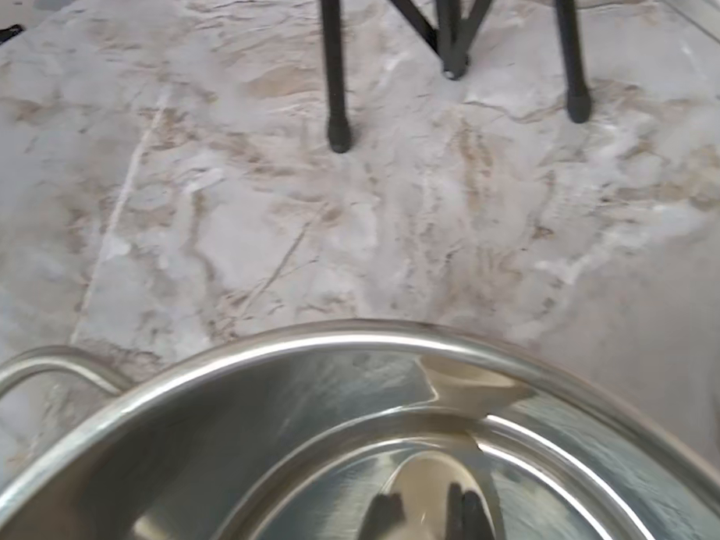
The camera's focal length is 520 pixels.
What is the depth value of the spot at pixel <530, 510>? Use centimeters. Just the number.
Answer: 27.2
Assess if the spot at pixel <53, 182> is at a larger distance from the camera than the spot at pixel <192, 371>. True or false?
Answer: true
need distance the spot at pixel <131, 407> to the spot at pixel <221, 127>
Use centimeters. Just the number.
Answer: 28.3
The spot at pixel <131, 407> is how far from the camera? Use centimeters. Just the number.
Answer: 16.4
